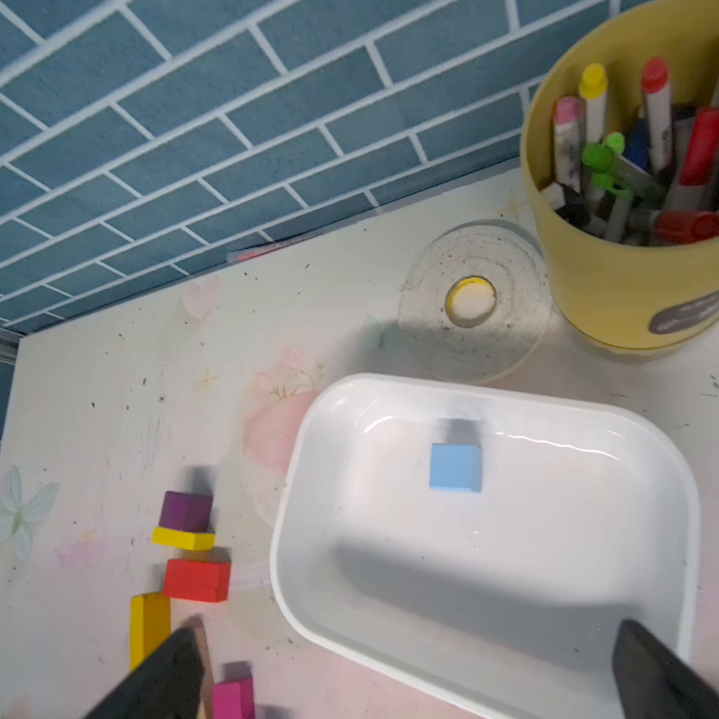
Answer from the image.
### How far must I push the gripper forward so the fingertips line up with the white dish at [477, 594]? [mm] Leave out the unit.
160

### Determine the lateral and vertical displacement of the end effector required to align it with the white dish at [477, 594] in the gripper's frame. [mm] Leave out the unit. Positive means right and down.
[54, 175]

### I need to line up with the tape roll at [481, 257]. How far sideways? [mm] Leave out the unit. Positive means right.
67

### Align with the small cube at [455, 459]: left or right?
right

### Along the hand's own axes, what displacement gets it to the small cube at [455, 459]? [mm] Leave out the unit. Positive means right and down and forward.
[38, 95, 196]

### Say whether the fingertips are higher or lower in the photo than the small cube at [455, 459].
lower

